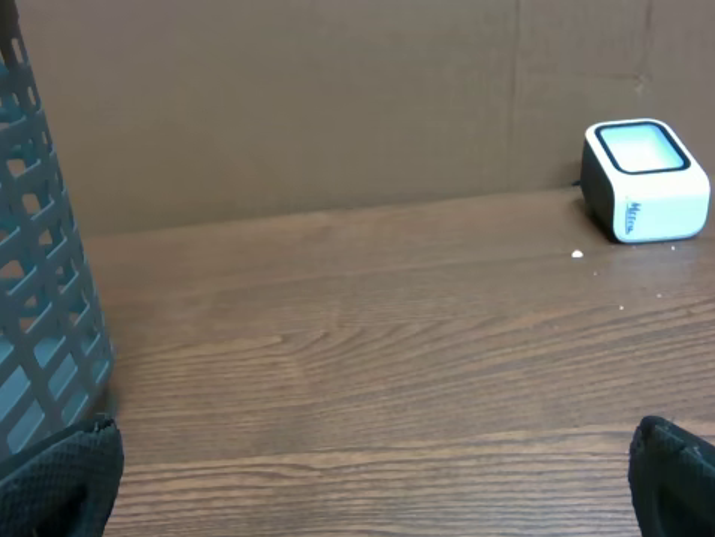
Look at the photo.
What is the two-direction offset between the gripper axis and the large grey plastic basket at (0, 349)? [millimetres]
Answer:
left: 181 millimetres, down: 66 millimetres
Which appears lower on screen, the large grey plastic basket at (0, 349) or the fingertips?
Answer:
the fingertips
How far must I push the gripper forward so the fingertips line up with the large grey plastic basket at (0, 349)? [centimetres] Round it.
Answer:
approximately 12 centimetres
